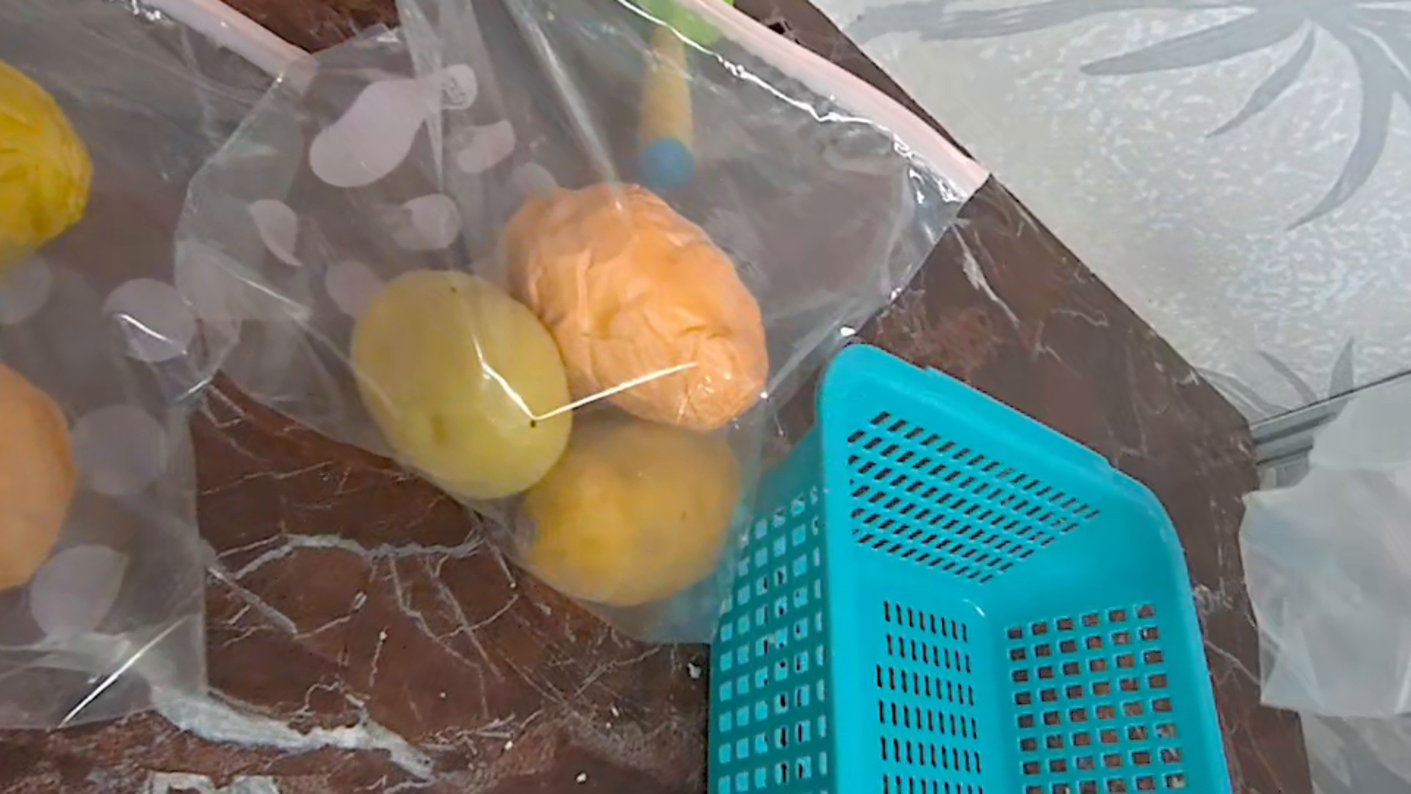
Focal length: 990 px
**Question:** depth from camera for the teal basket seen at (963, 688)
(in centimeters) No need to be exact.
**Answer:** 51cm

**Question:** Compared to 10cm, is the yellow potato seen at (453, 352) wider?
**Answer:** no

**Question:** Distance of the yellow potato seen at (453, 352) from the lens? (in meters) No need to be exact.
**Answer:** 0.28m

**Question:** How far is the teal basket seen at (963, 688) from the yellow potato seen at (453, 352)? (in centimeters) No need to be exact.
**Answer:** 34cm

